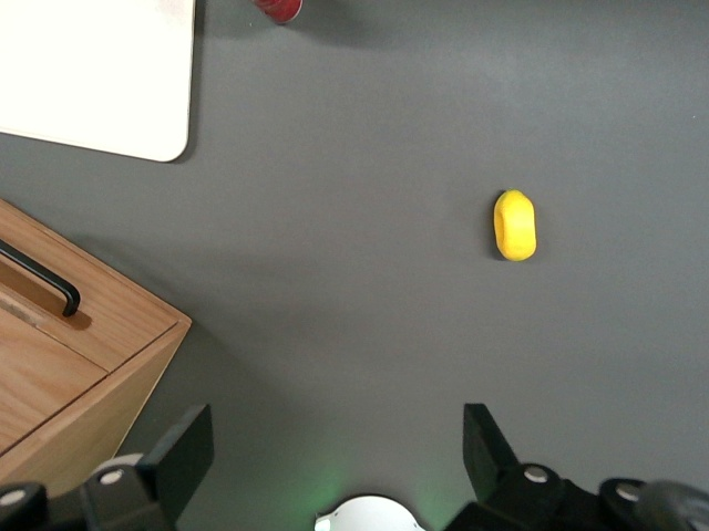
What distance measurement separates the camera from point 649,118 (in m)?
0.486

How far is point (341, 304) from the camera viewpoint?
576 mm

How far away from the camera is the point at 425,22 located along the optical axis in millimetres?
475

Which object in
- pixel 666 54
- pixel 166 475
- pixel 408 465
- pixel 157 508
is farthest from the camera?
pixel 408 465

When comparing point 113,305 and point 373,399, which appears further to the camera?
point 373,399

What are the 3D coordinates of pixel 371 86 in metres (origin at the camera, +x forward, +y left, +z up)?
(0.497, -0.014, 0.210)

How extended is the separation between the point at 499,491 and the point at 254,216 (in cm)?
50.3

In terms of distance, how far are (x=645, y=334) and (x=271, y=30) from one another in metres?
0.605

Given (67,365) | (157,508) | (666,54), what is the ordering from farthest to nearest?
(666,54) > (67,365) > (157,508)

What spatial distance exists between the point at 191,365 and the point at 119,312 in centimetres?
14.2

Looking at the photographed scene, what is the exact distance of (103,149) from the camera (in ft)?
1.771

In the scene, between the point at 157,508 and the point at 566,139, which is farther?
the point at 566,139

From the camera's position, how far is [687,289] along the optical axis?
538 mm

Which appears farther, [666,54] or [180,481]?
[666,54]

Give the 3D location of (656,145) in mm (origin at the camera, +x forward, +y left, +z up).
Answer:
(493, -346, 141)

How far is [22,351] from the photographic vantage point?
1.326ft

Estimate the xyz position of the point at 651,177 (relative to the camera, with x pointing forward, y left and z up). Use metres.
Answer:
(0.503, -0.348, 0.106)

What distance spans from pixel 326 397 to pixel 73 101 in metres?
0.510

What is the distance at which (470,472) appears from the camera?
12.7 centimetres

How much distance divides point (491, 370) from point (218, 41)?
0.543m

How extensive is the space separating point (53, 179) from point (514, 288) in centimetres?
62.1

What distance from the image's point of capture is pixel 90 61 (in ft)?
1.677

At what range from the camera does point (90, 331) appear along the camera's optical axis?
1.543 ft
